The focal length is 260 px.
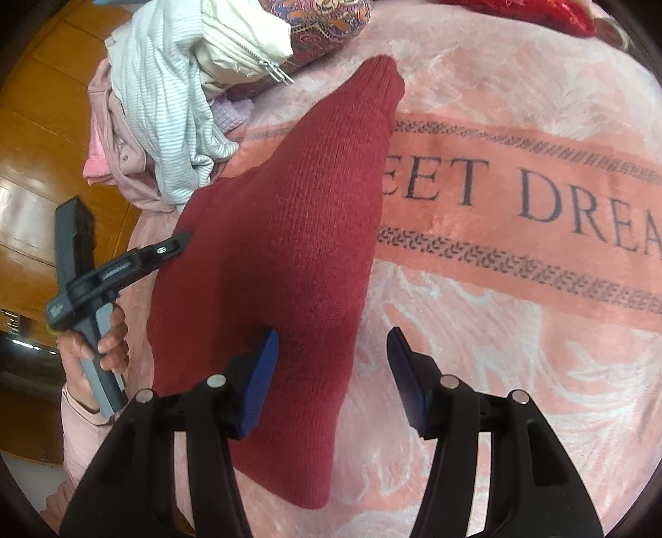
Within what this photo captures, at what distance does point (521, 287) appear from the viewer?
0.400 ft

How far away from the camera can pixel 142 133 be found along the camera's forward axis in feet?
0.963

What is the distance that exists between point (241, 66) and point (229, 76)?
0.032 metres

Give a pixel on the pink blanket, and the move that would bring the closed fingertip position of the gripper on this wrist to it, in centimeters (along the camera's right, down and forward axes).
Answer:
(496,331), offset (9.7, -0.1, -0.3)

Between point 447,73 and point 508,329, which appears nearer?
point 508,329

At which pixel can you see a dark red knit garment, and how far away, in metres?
[281,248], 0.133 metres

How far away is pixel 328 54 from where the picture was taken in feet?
1.014

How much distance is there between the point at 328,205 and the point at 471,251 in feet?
0.314

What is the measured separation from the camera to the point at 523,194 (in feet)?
0.436

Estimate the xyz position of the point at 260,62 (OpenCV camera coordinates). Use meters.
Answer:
(-0.087, -0.253, 0.219)

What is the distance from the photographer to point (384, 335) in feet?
0.540

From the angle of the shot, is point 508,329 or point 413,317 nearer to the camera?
point 508,329

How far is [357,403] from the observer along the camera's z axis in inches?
6.30

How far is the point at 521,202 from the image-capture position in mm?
133

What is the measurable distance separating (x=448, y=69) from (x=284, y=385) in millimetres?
334

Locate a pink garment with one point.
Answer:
[111,157]

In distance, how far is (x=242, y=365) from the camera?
0.090 m

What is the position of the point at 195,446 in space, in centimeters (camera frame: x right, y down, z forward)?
(-3.6, 4.6, 4.7)

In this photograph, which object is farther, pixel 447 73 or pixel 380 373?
pixel 447 73

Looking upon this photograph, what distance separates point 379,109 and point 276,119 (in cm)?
21.9
